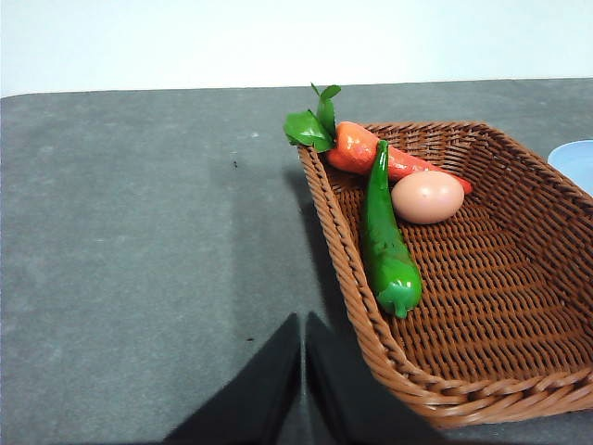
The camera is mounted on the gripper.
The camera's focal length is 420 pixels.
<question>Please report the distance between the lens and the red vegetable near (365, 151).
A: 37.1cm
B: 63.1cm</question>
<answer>A</answer>
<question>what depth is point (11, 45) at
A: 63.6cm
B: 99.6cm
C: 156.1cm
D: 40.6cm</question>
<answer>A</answer>
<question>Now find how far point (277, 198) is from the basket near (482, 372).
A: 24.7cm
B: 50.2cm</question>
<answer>A</answer>
